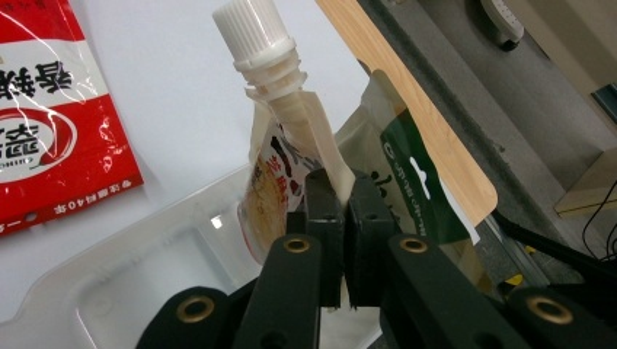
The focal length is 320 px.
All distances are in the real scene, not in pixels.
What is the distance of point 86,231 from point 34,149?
0.080 metres

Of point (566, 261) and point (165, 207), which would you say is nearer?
point (165, 207)

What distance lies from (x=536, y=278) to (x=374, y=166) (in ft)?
4.247

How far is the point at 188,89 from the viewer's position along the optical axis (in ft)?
1.028

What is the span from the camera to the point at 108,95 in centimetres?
28.5

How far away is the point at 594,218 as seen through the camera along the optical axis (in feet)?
4.035

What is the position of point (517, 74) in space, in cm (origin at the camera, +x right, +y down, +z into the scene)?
(101.2, -48.0, 151.5)

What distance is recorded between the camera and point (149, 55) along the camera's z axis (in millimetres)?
313

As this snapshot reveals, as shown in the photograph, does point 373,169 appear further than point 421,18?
No

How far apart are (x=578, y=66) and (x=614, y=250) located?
72.4 cm

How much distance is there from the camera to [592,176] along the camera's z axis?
1.320 m

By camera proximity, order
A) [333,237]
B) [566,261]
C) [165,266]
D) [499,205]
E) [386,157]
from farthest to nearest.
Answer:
1. [499,205]
2. [566,261]
3. [165,266]
4. [386,157]
5. [333,237]

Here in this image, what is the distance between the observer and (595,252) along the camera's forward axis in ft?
3.971

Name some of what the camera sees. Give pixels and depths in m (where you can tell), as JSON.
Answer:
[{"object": "spouted pouch", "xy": [291, 156]}, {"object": "tabletop", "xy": [175, 102], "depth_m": 0.304}, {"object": "clear tub", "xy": [124, 268]}]

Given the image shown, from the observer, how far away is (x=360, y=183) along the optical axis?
97 millimetres

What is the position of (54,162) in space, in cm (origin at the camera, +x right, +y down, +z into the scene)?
(-20.3, -1.0, 25.2)

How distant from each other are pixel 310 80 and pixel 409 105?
15.1 centimetres

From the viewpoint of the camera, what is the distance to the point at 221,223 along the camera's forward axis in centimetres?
27.9
